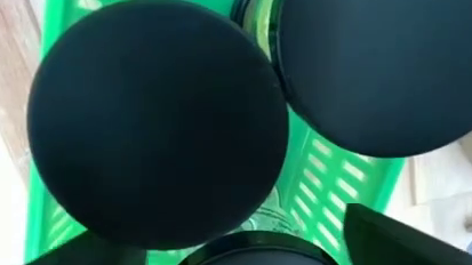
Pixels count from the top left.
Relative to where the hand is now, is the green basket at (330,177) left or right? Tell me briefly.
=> To center on the green basket at (330,177), the arm must translate right.
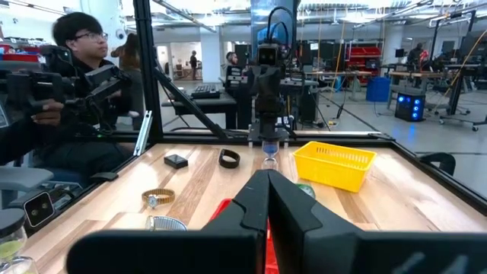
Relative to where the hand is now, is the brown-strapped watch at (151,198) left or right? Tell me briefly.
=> To center on the brown-strapped watch at (151,198), the arm must translate left.
